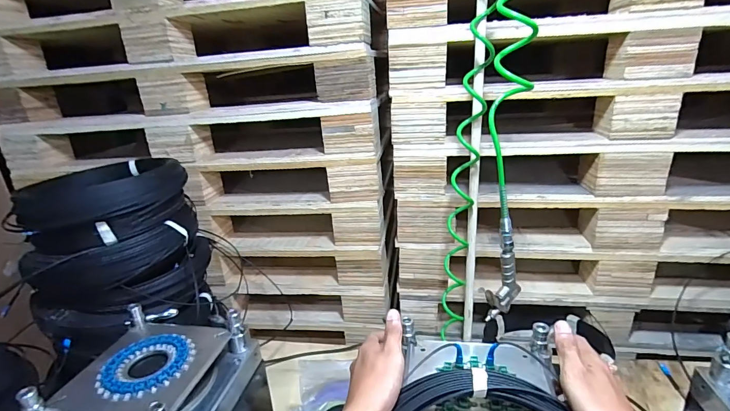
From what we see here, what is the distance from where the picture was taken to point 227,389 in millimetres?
541

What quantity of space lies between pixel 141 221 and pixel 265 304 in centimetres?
49.9

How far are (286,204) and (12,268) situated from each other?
1.877 feet

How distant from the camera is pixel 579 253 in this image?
885 millimetres

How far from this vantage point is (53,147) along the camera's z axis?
108.7 cm

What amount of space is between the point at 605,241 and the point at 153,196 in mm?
984

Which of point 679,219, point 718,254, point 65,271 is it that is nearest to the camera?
point 65,271

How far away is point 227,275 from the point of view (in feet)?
3.618

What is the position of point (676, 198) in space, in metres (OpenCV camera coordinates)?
(0.659, -0.014, 0.808)

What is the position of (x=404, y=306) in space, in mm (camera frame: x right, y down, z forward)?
(102, 263, 990)

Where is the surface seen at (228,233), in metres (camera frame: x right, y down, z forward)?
(-0.397, 0.081, 1.111)

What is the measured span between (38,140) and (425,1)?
1.077m

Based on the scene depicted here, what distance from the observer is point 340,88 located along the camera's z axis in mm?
854

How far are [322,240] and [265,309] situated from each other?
1.024ft

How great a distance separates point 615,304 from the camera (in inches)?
35.38

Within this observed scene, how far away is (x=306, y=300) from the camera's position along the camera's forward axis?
1.168 meters

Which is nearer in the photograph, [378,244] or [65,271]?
[65,271]

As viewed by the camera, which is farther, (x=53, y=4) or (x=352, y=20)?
(x=53, y=4)

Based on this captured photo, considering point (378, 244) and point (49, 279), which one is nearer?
point (49, 279)

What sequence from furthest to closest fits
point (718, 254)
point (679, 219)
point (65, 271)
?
point (679, 219), point (718, 254), point (65, 271)

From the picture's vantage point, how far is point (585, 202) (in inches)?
33.15

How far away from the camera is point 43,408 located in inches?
18.40

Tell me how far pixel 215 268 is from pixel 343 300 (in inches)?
14.50
